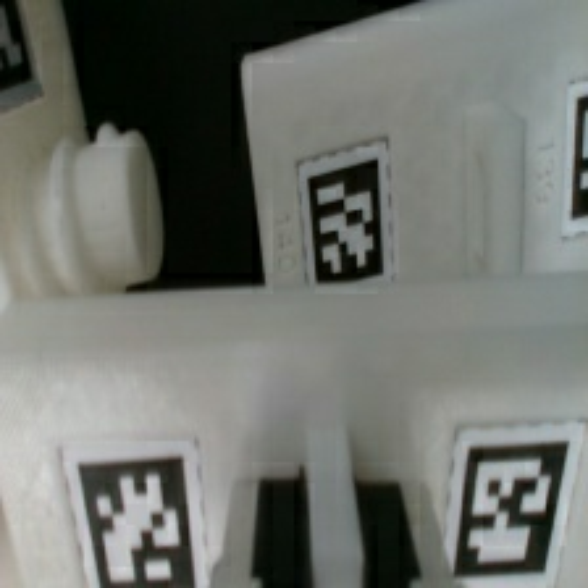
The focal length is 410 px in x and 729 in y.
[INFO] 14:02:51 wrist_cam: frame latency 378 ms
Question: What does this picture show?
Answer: It shows a close-up of pale plastic-looking parts carrying black and white square markers, with a gripper at the bottom edge.

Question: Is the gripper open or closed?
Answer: The gripper looks closed on a thin, pale upright piece.

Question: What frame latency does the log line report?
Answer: The log line reports a frame latency of 378 ms.

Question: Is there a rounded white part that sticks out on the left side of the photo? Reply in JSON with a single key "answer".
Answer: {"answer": "yes"}

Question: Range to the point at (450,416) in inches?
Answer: 2.9 inches

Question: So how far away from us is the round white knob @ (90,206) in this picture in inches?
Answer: 3.5 inches

